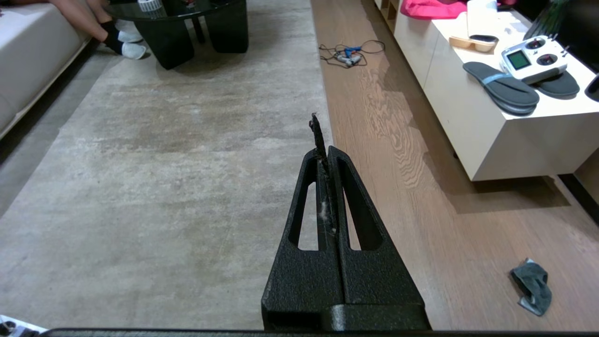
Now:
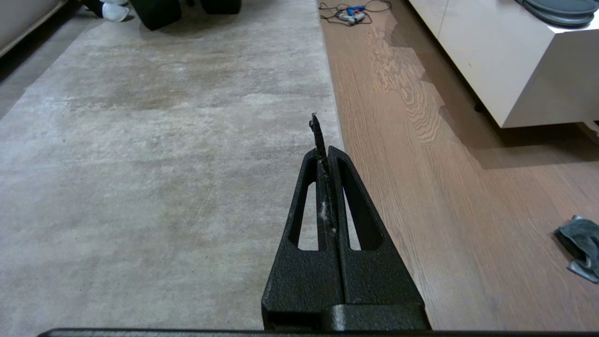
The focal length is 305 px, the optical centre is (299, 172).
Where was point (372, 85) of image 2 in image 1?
[366, 131]
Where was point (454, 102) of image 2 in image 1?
[436, 149]
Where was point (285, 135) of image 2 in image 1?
[290, 180]
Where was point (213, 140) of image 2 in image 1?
[228, 183]
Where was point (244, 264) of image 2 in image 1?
[259, 298]
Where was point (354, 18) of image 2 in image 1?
[350, 61]
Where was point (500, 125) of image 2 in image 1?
[471, 178]
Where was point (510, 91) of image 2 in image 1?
[477, 153]
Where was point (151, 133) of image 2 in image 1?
[174, 176]
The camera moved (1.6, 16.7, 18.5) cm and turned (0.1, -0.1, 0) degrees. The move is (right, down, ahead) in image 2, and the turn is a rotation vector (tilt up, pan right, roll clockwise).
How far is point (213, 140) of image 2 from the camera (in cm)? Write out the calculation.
In image 1: (228, 183)
Lens distortion: small
Corrected for the turn = (228, 183) rotated by (-0.1, 0.1, 0) degrees = (229, 184)
Shift in y = 184 - 140 = 44 px
Pixels from centre = 184 - 172 = 12 px
Depth = (focal length · move down - pixels from centre · move ahead) / shift = (305 · 16.7 - 12 · 18.5) / 44 = (5093.5 - 222) / 44 = 4871.5 / 44 = 110.7 cm
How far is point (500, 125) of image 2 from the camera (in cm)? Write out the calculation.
In image 1: (471, 178)
Lens distortion: small
Corrected for the turn = (471, 178) rotated by (-0.1, 0.1, 0) degrees = (472, 179)
Shift in y = 179 - 125 = 54 px
Pixels from centre = 179 - 172 = 7 px
Depth = (focal length · move down - pixels from centre · move ahead) / shift = (305 · 16.7 - 7 · 18.5) / 54 = (5093.5 - 129.5) / 54 = 4964 / 54 = 91.9 cm
